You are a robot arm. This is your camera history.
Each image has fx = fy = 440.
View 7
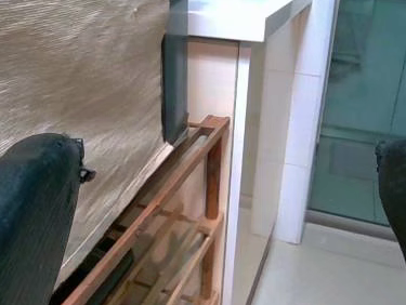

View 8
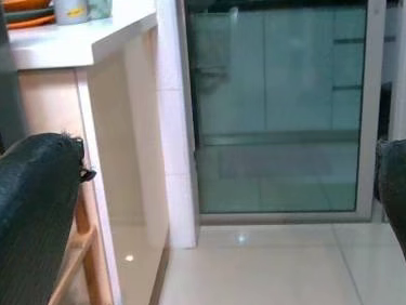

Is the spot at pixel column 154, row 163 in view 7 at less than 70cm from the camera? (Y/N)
Y.
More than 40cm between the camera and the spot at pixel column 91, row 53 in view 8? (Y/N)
Y.
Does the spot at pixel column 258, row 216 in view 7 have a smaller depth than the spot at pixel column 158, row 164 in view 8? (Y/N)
Y.
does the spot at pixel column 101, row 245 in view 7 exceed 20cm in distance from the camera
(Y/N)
Y.
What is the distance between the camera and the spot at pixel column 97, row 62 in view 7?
32.3cm.
